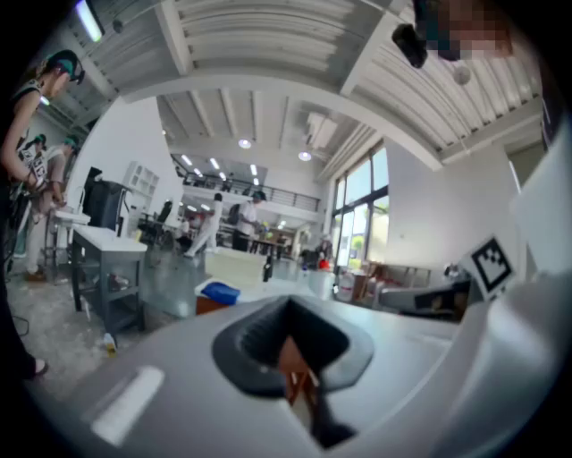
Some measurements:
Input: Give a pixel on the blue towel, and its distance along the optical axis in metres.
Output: (220,292), 0.5m
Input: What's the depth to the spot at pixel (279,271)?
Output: 3.7m.
